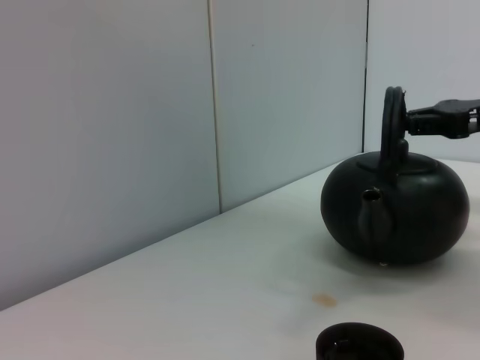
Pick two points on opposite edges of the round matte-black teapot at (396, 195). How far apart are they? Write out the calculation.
Actual span ≈ 13.9 cm
Edges: (385, 262), (410, 111)
Span in pixels = sqrt((410 - 385)^2 + (262 - 111)^2) = 153 px
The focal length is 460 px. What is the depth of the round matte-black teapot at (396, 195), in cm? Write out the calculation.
Distance from the camera = focal length * actual span / span in pixels = 460 * 13.9 / 153 = 41.8 cm
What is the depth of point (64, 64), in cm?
41.0
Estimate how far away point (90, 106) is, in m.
0.44
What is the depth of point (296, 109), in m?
0.69
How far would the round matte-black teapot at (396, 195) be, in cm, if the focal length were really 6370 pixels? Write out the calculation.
Distance from the camera = focal length * actual span / span in pixels = 6370 * 13.9 / 153 = 578.7 cm
